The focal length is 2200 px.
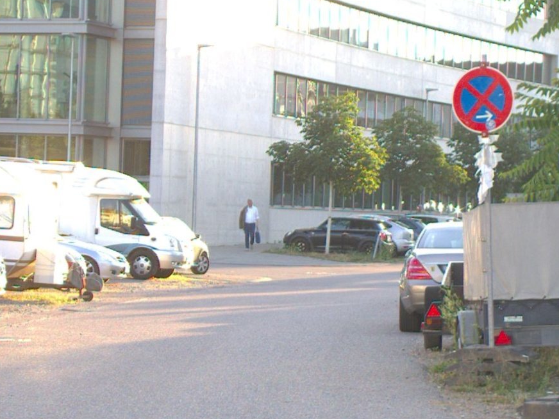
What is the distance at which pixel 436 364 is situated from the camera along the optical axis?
22.7m

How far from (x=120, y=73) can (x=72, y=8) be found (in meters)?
3.09

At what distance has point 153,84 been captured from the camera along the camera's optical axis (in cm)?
7739

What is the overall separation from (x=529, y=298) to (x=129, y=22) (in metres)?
58.1

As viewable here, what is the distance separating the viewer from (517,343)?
66.7 feet

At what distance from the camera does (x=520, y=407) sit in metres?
17.7

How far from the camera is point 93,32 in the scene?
246 ft

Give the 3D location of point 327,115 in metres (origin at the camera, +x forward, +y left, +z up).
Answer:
(75.39, -1.63, 3.21)

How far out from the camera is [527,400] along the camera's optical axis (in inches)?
721

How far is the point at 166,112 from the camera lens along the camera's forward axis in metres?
77.2

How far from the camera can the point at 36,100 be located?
76333mm

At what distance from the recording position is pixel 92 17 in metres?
75.8

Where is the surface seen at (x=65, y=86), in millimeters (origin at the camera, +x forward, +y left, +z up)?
(75995, 7415, 4225)

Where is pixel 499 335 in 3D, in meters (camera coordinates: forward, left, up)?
(20.74, -2.06, -1.18)
